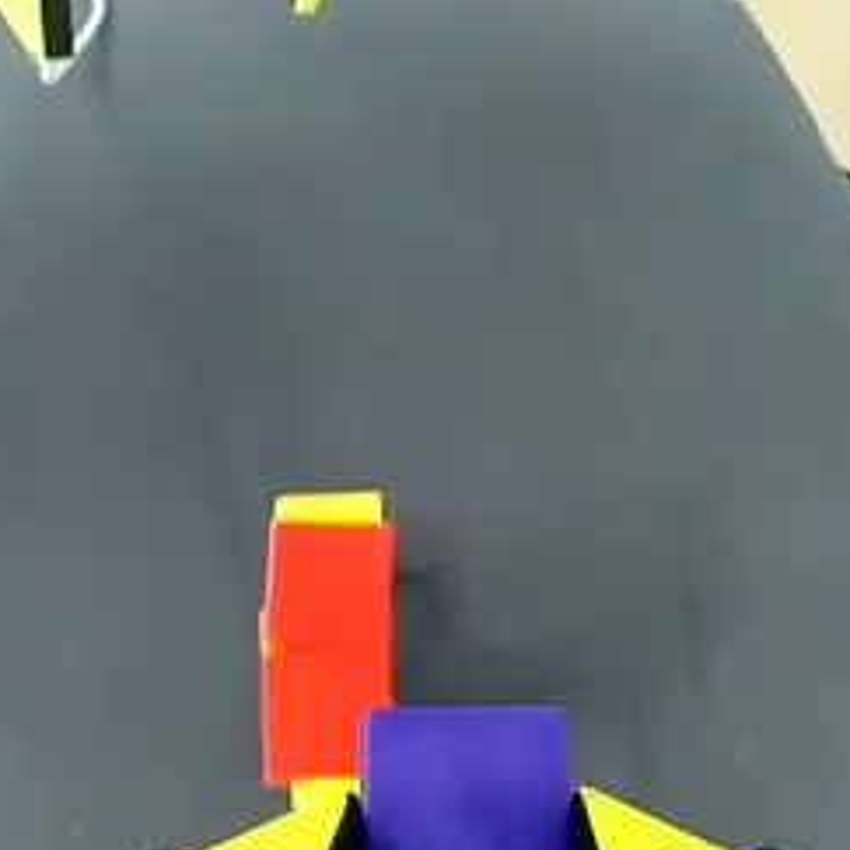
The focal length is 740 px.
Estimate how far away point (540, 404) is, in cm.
32.2
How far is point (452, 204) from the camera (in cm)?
35.4
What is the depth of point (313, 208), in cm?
34.3
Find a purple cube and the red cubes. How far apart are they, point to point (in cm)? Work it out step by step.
Purple cube: at (470, 809), depth ≈ 11.8 cm
Red cubes: at (327, 645), depth ≈ 16.0 cm
Offset across the image ≈ 3.9 cm
Depth offset = 16.0 - 11.8 = 4.2 cm
Distance = sqrt(offset across the image^2 + depth offset^2) = sqrt(3.9^2 + 4.2^2) = 5.7 cm
